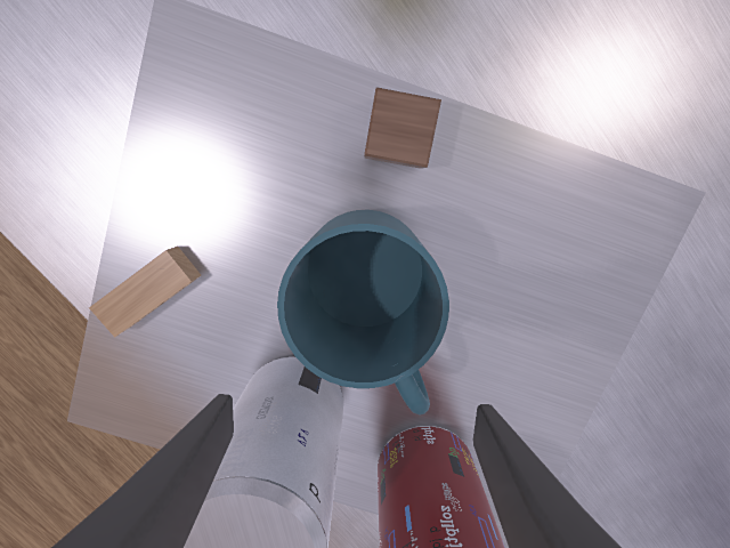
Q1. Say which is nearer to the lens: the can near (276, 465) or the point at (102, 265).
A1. can near (276, 465)

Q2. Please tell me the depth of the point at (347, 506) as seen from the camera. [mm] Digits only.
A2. 307

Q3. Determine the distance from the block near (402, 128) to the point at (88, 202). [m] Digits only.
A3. 0.195

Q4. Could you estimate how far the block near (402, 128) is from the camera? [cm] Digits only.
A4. 21.6

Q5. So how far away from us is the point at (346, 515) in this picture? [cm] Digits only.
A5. 30.8

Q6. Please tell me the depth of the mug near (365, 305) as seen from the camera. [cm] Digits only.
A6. 26.8

